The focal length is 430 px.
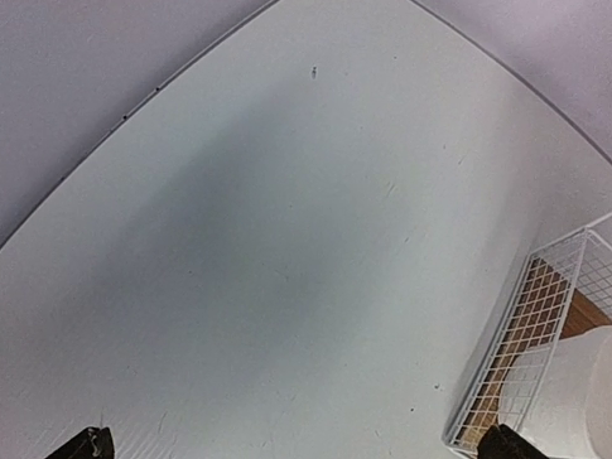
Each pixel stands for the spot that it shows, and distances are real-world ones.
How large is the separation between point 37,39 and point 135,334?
0.21 metres

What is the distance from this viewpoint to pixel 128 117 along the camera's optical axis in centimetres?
34.5

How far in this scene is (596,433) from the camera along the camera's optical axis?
207mm

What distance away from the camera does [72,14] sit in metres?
0.23

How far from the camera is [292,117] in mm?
374

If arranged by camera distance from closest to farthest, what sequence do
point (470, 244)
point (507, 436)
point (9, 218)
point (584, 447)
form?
point (507, 436) → point (584, 447) → point (9, 218) → point (470, 244)

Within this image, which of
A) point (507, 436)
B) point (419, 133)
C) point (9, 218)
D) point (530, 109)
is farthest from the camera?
point (530, 109)

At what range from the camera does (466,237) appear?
367mm

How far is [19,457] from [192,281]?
193 mm

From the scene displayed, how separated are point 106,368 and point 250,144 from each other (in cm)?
21.3

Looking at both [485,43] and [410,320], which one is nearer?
[410,320]

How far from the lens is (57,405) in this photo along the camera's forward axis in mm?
255

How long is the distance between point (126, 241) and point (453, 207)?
28.0 centimetres

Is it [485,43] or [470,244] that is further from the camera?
[485,43]

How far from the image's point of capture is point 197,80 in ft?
1.22

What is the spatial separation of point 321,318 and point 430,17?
1.276 ft

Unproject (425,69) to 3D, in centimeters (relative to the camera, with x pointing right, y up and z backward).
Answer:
(13.0, 17.2, -43.1)

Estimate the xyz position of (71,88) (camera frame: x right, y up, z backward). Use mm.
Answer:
(-173, 105, -275)

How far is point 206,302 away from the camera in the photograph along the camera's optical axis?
30.5 centimetres

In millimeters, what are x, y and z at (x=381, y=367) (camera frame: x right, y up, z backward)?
(58, -105, -313)

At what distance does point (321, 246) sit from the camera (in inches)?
13.26

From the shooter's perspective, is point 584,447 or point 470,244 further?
point 470,244

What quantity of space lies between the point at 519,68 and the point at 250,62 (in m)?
0.34
